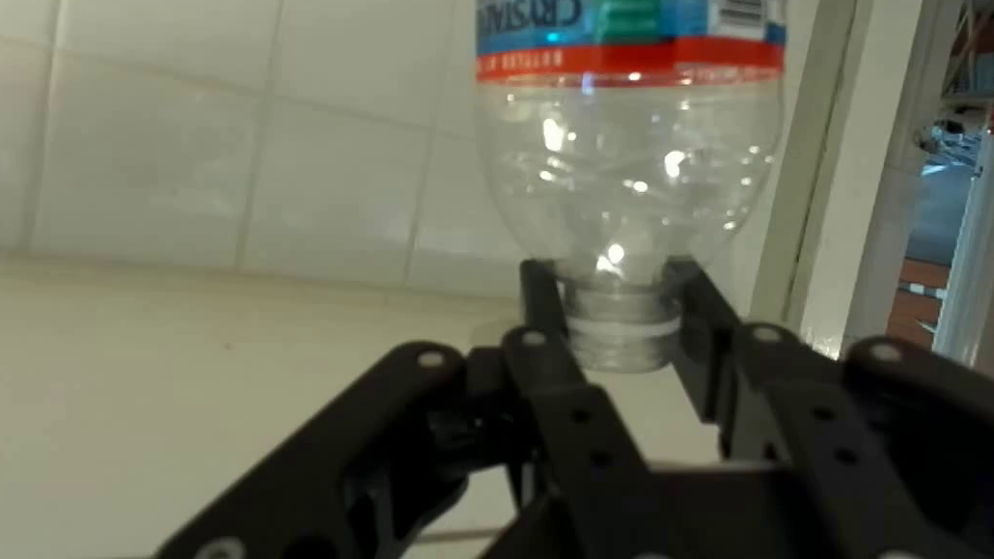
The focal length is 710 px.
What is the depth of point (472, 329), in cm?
47.8
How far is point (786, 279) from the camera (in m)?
0.661
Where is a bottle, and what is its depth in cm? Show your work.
Pixel: (631, 95)
Edges: (476, 117), (781, 117)
Size in pixels = 781 - 476 = 305 px
Physical size ~ 6.3 cm
Depth = focal length * physical size / size in pixels = 710 * 6.3 / 305 = 14.7 cm
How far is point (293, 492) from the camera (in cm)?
8.9
